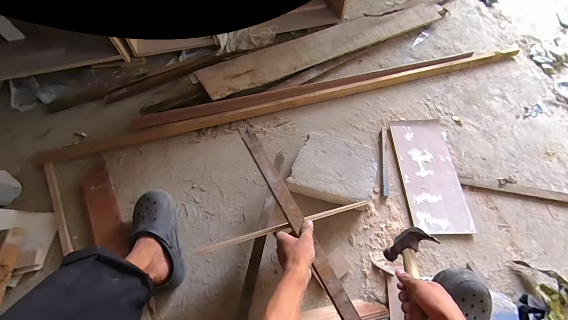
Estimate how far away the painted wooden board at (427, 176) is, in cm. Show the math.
Edge pixels: (417, 120), (445, 234)
Physical span ≈ 38.7 cm
Apparent span = √((445 − 417)² + (234 − 120)²) = 117 px
Focal length ≈ 250 px
Depth = focal length × physical span ÷ apparent span = 250 × 38.7 ÷ 117 = 82.7 cm
